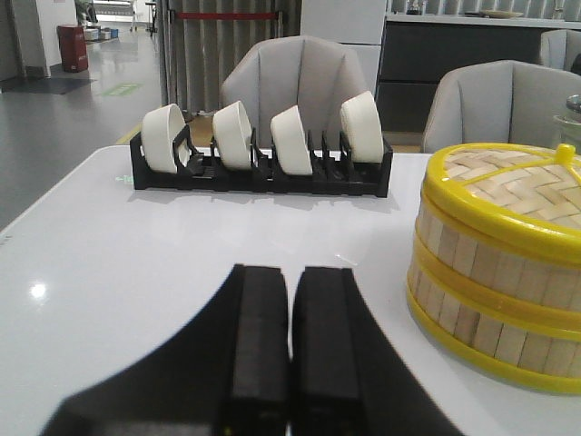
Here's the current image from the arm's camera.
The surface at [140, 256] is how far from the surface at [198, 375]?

48.1 cm.

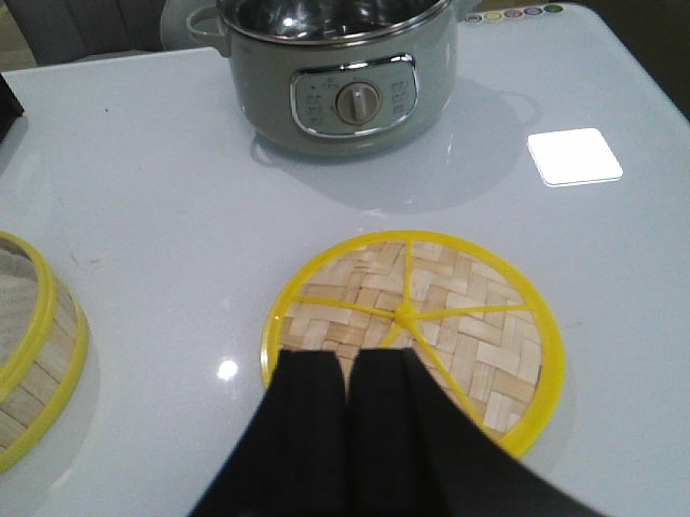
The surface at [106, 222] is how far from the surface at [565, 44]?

58.8 cm.

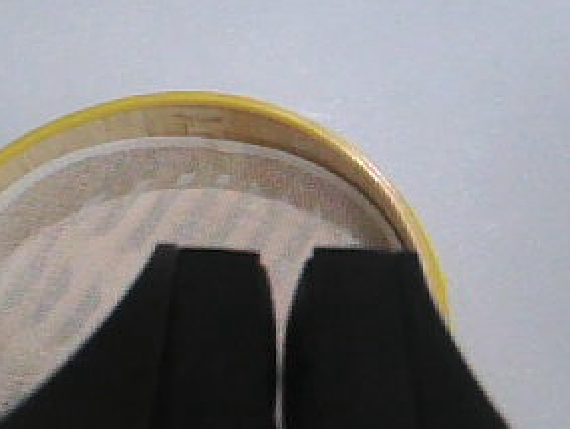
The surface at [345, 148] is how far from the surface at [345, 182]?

1.8 cm.

